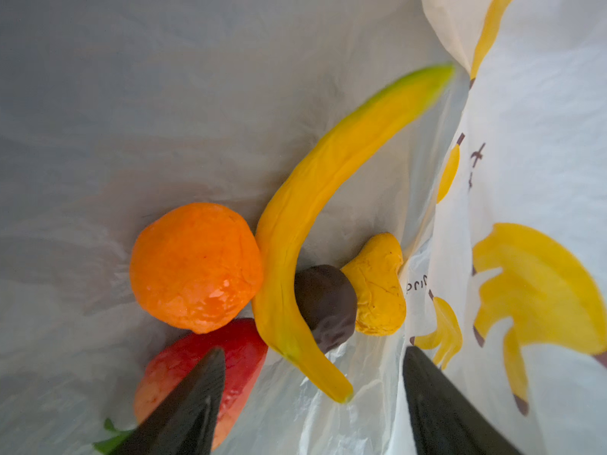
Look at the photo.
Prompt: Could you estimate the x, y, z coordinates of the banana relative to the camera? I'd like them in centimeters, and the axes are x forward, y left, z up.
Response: [14.5, 0.4, 0.2]

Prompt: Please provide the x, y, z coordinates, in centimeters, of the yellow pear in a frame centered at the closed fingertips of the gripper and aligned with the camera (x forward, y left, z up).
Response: [10.4, -5.3, 0.7]

